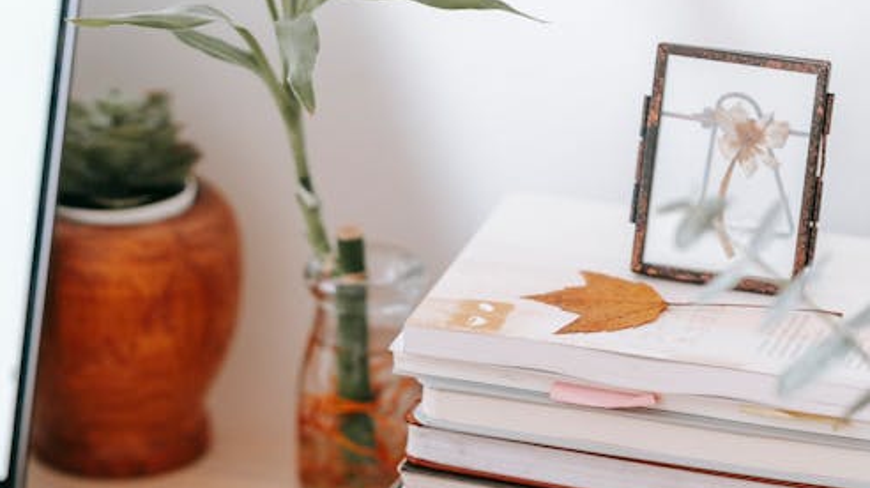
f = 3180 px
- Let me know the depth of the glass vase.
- 1.5m
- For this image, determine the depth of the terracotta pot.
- 1.5m
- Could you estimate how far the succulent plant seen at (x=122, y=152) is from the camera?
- 1.5m
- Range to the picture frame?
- 1.4m
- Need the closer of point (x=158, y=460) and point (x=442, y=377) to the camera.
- Point (x=442, y=377)
